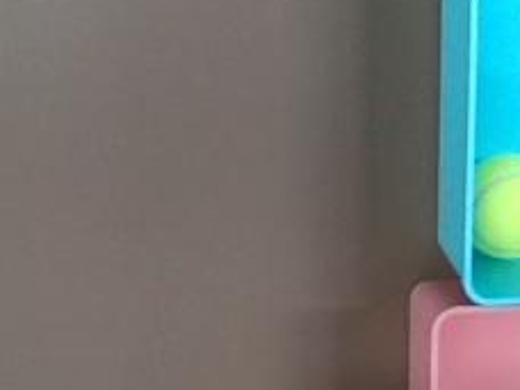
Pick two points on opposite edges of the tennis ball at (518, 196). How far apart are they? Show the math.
True span ≈ 6.4 cm
Edge pixels: (518, 153), (518, 256)
Apparent span = 256 - 153 = 103 px
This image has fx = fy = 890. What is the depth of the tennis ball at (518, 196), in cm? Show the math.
Distance = focal length × true span / apparent span = 890 × 6.4 / 103 = 55.3 cm
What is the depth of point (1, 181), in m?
0.586
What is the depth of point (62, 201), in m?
0.589
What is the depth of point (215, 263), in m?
0.597
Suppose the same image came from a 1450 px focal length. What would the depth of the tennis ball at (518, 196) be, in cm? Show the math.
Distance = focal length × true span / apparent span = 1450 × 6.4 / 103 = 90.1 cm
